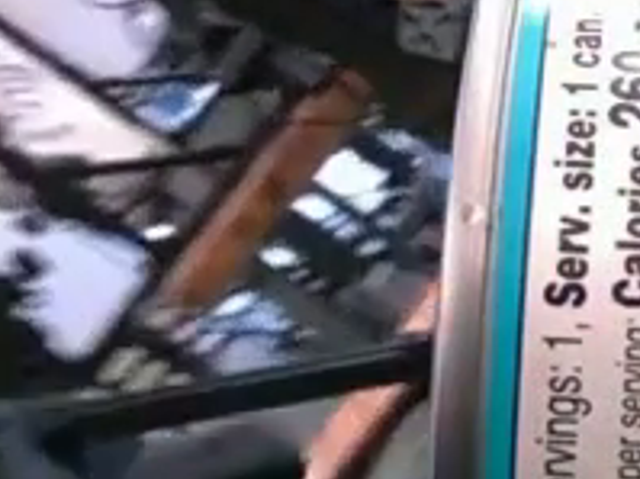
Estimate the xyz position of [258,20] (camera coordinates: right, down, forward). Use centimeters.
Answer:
(-2.8, -11.5, 59.3)

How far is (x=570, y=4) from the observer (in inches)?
3.06

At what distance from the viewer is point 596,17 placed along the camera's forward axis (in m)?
0.08

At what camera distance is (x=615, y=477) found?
0.210 ft

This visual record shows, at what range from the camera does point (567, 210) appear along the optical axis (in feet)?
0.22

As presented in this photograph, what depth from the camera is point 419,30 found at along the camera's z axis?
23.71 inches

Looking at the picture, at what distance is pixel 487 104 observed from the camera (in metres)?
0.07

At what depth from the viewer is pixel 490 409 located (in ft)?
0.22

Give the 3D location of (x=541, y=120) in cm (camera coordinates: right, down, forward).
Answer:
(1.5, -0.8, 7.2)

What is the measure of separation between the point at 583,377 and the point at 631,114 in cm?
1.9

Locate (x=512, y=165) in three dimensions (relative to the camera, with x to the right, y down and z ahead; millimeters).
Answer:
(13, -5, 71)

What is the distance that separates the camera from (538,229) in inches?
2.68

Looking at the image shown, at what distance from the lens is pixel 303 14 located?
0.59 m
